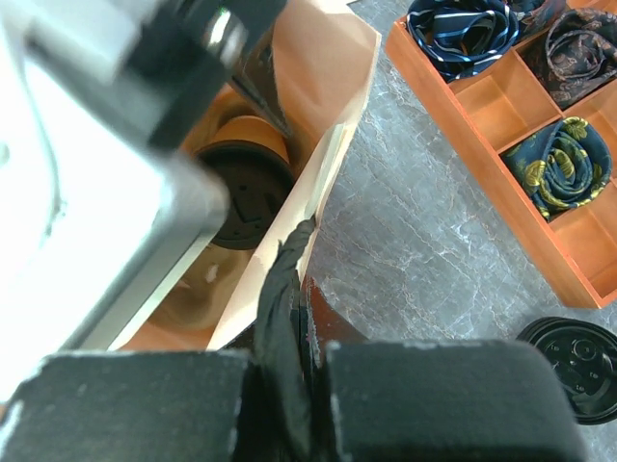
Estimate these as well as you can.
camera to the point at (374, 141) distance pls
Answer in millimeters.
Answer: 417 millimeters
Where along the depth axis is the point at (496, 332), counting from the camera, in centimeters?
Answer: 38.7 centimeters
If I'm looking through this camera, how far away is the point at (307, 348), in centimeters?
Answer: 8.0 centimeters
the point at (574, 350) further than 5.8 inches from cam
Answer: yep
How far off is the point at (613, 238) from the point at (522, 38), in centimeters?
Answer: 23.1 centimeters
